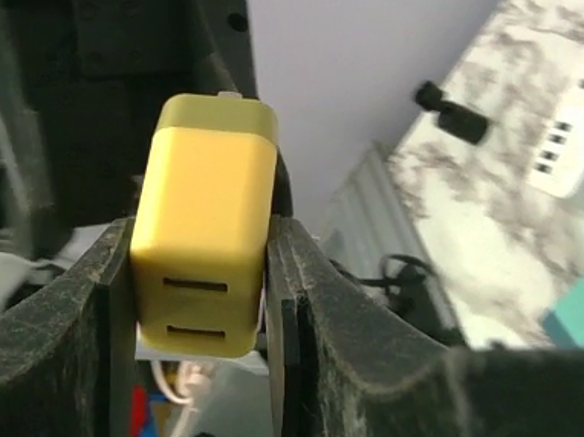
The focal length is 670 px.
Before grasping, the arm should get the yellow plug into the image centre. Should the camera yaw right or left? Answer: left
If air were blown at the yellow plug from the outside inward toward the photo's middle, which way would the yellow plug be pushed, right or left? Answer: right
